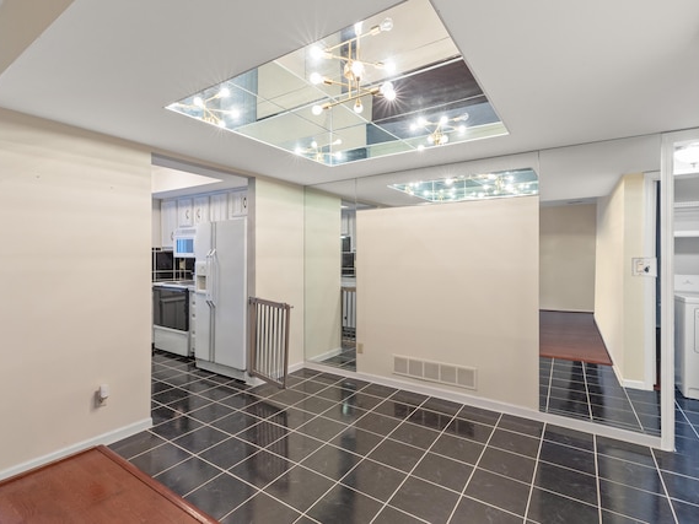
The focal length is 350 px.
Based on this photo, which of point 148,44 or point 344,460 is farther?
point 344,460

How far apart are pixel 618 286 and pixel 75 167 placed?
5332 millimetres

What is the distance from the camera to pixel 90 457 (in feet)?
7.94

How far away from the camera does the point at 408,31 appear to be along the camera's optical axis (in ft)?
5.74

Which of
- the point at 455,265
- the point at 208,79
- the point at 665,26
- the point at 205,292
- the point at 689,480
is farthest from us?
the point at 205,292

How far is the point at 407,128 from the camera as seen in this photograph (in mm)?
2814

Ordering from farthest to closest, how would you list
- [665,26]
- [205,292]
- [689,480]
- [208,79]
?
[205,292]
[689,480]
[208,79]
[665,26]

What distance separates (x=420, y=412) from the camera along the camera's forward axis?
326cm

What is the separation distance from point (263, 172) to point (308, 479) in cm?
294

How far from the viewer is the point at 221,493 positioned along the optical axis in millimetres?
2086

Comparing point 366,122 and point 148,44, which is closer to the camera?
point 148,44

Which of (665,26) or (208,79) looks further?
(208,79)

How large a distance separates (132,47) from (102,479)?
249 cm

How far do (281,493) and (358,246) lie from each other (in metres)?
2.65

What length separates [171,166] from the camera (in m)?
3.42

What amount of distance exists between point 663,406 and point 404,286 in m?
2.21

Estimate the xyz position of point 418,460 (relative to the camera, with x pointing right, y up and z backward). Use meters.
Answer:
(0.48, -1.38, -2.48)

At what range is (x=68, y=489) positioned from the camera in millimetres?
2090

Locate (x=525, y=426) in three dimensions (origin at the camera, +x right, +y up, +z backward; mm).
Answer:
(1467, -1379, -3024)

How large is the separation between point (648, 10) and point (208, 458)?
331 centimetres

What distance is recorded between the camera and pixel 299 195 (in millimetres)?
4568

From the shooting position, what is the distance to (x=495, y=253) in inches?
131

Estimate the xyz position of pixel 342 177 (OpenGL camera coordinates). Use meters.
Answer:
(-0.09, 0.99, -4.14)
